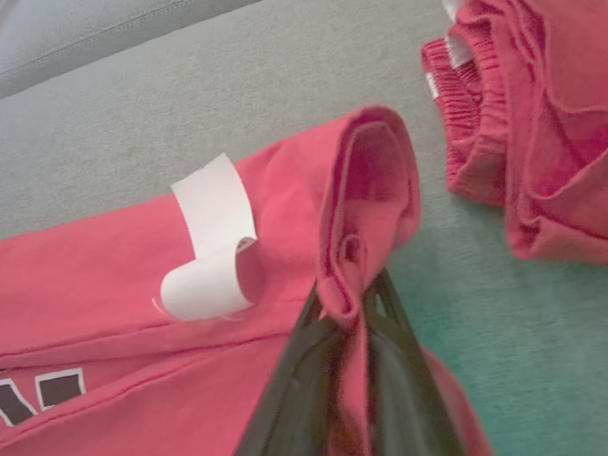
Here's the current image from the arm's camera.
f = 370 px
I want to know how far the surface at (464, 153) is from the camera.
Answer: 16.3cm
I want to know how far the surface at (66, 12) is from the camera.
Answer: 55.3cm
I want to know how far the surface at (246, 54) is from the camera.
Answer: 29.0cm
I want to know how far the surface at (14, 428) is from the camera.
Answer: 16.7cm
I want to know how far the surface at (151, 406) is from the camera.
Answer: 14.9cm
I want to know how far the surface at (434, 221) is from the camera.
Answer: 16.9cm
